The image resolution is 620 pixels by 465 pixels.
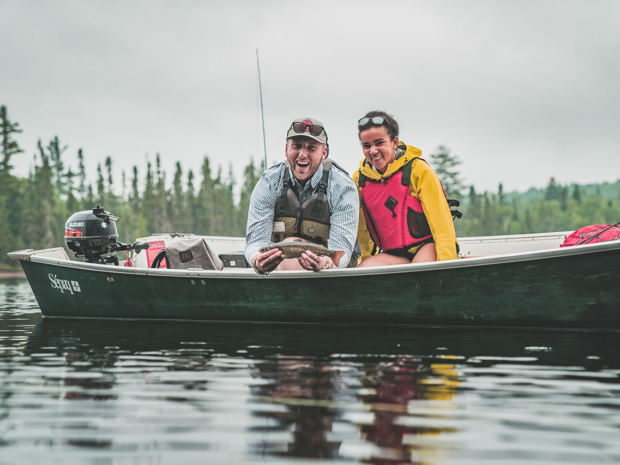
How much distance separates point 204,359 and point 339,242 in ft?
5.48

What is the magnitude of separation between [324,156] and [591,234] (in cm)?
262

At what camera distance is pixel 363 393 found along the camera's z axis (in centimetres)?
294

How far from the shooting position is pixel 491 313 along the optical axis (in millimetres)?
4930

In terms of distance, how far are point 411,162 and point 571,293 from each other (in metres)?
1.77

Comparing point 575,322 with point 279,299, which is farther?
point 279,299

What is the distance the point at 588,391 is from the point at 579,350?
3.91ft

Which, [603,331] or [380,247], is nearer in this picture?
[603,331]

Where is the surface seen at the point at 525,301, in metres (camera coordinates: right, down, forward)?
(1.84, 0.59, 4.80)

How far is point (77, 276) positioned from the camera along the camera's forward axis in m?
6.60

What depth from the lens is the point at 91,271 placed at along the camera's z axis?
647 cm

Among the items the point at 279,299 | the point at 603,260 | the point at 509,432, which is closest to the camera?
the point at 509,432

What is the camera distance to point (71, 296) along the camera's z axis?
6.88m

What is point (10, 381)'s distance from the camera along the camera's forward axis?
11.7 ft

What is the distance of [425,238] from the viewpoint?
5.31 metres

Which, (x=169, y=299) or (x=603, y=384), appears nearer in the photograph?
(x=603, y=384)

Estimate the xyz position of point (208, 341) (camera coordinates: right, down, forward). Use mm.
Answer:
(-892, 959, 4991)

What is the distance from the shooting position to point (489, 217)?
2927 inches

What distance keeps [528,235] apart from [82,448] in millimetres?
6371

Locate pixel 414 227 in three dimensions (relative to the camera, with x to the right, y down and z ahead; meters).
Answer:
(0.98, -0.05, 5.29)

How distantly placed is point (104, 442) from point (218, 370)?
1380 millimetres

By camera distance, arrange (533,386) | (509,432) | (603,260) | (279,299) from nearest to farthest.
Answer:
1. (509,432)
2. (533,386)
3. (603,260)
4. (279,299)

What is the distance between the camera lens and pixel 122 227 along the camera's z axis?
61.4m
